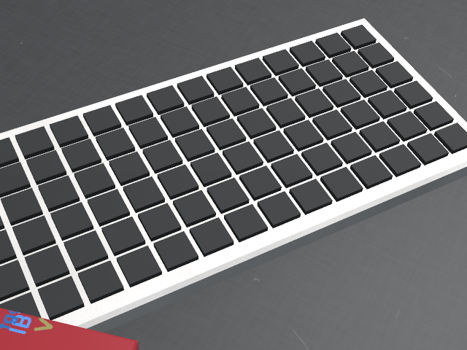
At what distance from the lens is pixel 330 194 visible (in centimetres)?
36.9

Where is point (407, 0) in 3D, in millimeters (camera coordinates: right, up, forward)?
(122, 123, 502)

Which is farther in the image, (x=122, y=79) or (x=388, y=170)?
(x=122, y=79)

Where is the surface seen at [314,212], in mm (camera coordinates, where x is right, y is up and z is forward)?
(41, -19, 362)

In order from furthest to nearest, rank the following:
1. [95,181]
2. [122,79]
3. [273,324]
[122,79], [95,181], [273,324]

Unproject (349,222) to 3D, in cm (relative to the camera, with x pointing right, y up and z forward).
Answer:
(6.0, -2.5, 36.9)

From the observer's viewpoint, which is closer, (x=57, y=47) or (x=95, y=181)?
(x=95, y=181)

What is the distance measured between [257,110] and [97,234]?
0.118 m

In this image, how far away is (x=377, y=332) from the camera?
336 mm

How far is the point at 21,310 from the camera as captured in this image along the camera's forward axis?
0.315m

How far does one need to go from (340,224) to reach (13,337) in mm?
191

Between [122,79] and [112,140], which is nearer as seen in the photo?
[112,140]

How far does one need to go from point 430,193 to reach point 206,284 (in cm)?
13.7

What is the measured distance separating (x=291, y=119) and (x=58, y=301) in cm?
16.2

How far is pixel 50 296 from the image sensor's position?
1.050 ft

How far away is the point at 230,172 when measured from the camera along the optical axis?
37.1cm

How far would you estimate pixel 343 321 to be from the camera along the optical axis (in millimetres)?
339

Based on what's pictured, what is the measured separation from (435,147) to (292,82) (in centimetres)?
9.0

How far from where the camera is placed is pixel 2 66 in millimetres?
437

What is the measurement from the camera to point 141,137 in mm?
384

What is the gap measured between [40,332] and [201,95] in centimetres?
21.0

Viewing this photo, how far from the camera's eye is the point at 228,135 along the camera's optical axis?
0.388 metres

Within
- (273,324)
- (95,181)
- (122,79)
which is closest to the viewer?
(273,324)
